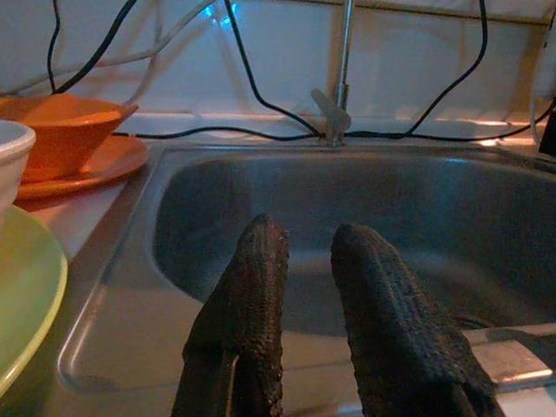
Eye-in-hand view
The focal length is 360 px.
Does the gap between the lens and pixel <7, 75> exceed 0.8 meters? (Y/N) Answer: N
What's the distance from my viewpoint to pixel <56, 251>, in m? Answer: The camera is 0.168 meters from pixel <56, 251>.
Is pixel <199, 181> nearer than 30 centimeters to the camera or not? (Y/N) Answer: N
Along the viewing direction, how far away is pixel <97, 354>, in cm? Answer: 12.7 centimeters or so.
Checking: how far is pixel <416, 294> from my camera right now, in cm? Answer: Depth: 6.7 centimeters.
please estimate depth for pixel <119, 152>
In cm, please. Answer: The camera is 37.7 centimeters from pixel <119, 152>.
